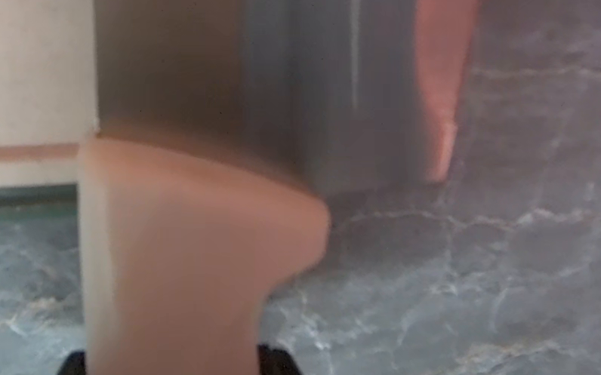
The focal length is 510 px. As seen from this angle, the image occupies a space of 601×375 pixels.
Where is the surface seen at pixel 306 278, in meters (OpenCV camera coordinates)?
(0.000, 0.017, 0.117)

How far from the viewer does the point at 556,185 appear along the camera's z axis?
12.3 centimetres

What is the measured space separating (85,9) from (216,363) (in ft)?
0.166

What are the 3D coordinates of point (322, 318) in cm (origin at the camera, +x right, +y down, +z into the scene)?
(0.3, 2.7, 12.6)

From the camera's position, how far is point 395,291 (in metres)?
0.127

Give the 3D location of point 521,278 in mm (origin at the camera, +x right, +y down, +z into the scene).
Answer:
(47, 17, 137)

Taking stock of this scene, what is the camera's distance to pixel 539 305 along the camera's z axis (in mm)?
144

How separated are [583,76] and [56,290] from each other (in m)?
0.108

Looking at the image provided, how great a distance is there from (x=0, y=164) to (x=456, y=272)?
0.099 m

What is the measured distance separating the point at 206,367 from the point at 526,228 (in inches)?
3.20

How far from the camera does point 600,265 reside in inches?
5.60

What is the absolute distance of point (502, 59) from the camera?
10.0 cm

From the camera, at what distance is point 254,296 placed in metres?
0.075

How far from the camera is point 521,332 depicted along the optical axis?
14.8 centimetres

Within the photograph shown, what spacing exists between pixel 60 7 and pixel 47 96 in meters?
0.013

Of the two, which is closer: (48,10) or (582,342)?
(48,10)

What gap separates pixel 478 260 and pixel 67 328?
0.091 metres

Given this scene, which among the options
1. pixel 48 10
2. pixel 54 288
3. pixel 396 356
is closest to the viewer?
pixel 48 10

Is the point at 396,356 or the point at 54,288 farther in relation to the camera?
the point at 396,356

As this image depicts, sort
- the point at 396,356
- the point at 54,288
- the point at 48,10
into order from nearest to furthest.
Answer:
the point at 48,10
the point at 54,288
the point at 396,356

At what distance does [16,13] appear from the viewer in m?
0.062

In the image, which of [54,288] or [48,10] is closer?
[48,10]

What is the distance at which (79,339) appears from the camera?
0.108 m
